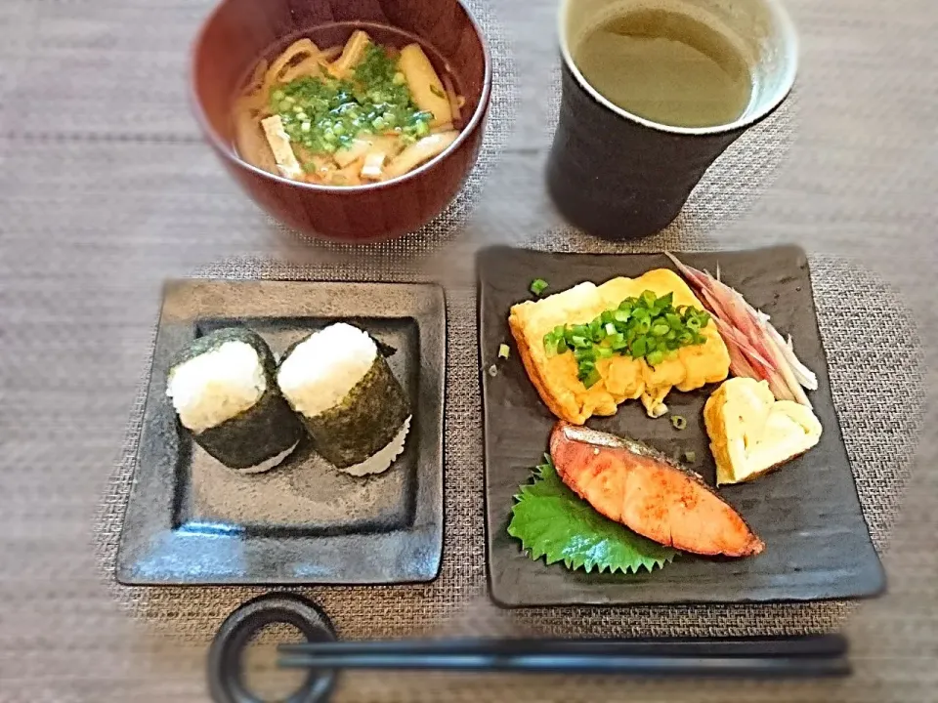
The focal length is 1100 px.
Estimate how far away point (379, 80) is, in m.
0.496
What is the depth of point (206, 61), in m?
0.456
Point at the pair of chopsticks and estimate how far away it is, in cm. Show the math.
Pixel: (587, 654)
Endpoints: (282, 654), (845, 658)
Size in the image = √((845 - 282)² + (658 - 654)²) = 563 px
Physical size ≈ 21.8 cm
Distance from the camera = focal length · physical size / size in the image = 1100 · 21.8 / 563 = 42.6 cm
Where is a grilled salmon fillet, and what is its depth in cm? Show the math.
Pixel: (648, 493)
Endpoints: (550, 438), (759, 552)
Size in the image = √((759 - 550)² + (552 - 438)²) = 238 px
Physical size ≈ 9.7 cm
Distance from the camera = focal length · physical size / size in the image = 1100 · 9.7 / 238 = 44.8 cm
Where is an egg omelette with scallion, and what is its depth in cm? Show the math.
Pixel: (618, 345)
Endpoints: (520, 352), (721, 339)
Size in the image = √((721 - 520)² + (352 - 339)²) = 201 px
Physical size ≈ 8.6 cm
Distance from the camera = focal length · physical size / size in the image = 1100 · 8.6 / 201 = 47.1 cm
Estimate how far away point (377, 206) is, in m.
0.450
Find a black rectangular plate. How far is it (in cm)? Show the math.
Pixel: (767, 504)
Endpoints: (480, 331), (884, 580)
Size in the image = √((884 - 480)² + (580 - 331)²) = 475 px
Physical size ≈ 19.8 cm
Distance from the camera = focal length · physical size / size in the image = 1100 · 19.8 / 475 = 45.9 cm
